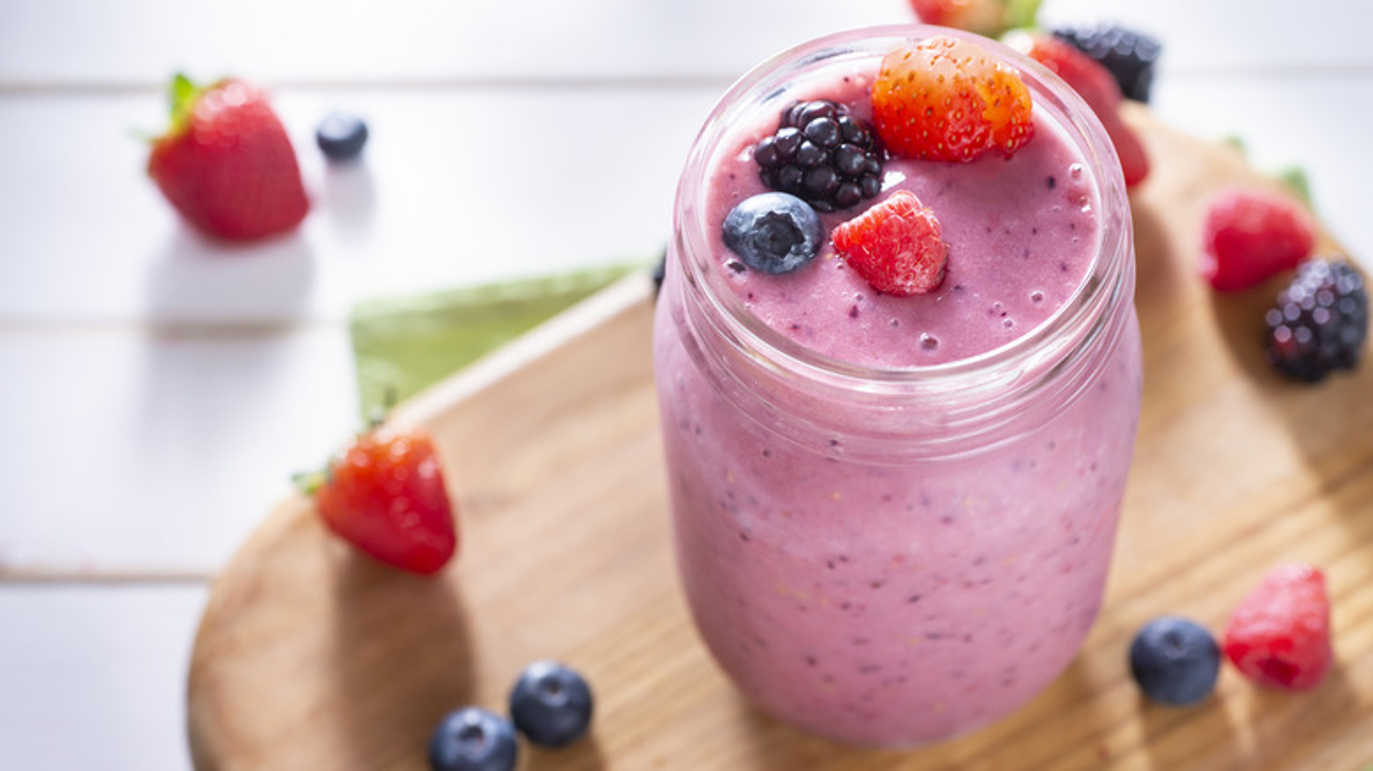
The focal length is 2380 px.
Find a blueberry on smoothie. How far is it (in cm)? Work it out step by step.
Location: (773, 233)
Endpoints: (724, 227), (822, 236)
Apparent span = √((822 − 724)² + (236 − 227)²) = 98 px
Actual span ≈ 1.6 cm
Depth = focal length × actual span ÷ apparent span = 2380 × 1.6 ÷ 98 = 38.9 cm
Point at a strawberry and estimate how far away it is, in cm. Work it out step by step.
Location: (227, 162)
Endpoints: (173, 81), (277, 233)
Apparent span = √((277 − 173)² + (233 − 81)²) = 184 px
Actual span ≈ 4.8 cm
Depth = focal length × actual span ÷ apparent span = 2380 × 4.8 ÷ 184 = 62.1 cm
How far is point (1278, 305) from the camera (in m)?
0.545
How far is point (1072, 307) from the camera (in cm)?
39.1
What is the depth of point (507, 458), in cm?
54.4
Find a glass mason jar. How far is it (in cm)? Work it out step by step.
Location: (896, 465)
Endpoints: (886, 32), (896, 745)
Apparent span = √((896 − 886)² + (745 − 32)²) = 713 px
Actual span ≈ 12.6 cm
Depth = focal length × actual span ÷ apparent span = 2380 × 12.6 ÷ 713 = 42.1 cm
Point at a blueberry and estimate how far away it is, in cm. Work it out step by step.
Location: (1174, 660)
Endpoints: (1139, 632), (1211, 690)
Apparent span = √((1211 − 1139)² + (690 − 632)²) = 92 px
Actual span ≈ 1.9 cm
Depth = focal length × actual span ÷ apparent span = 2380 × 1.9 ÷ 92 = 49.2 cm
